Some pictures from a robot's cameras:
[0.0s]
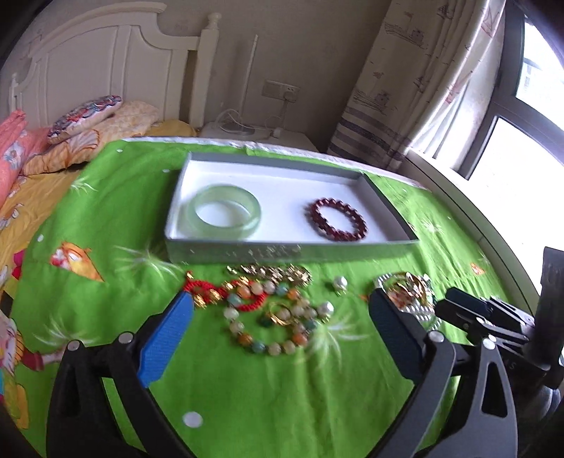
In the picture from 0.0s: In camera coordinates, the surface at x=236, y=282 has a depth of 17.3 cm.
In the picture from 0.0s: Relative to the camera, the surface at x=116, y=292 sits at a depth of 13.6 cm.
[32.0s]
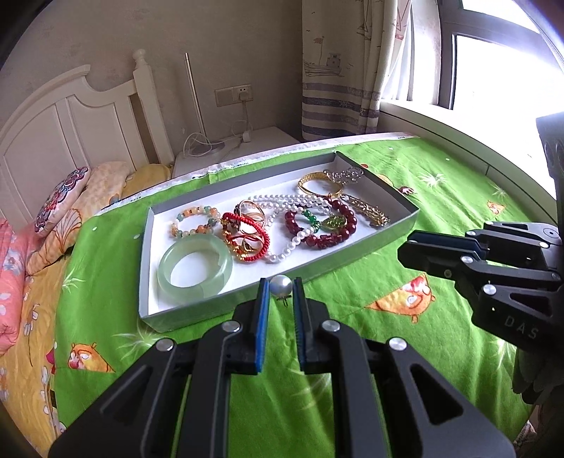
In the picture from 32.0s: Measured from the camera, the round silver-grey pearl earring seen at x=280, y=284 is 12.6 cm away.
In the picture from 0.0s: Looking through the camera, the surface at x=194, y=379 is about 11.4 cm away.
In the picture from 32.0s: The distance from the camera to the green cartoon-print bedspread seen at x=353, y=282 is 18.7 cm.
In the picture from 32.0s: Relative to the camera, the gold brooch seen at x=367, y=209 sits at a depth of 24.7 cm.
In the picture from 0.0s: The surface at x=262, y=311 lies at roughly 16.6 cm from the camera.
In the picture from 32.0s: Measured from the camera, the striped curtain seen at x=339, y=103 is 69.9 cm away.
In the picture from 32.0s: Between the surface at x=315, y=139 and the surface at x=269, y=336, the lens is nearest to the surface at x=269, y=336.
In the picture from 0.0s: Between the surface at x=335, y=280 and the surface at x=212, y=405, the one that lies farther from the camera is the surface at x=335, y=280.
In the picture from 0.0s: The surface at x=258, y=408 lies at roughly 10.9 cm from the camera.
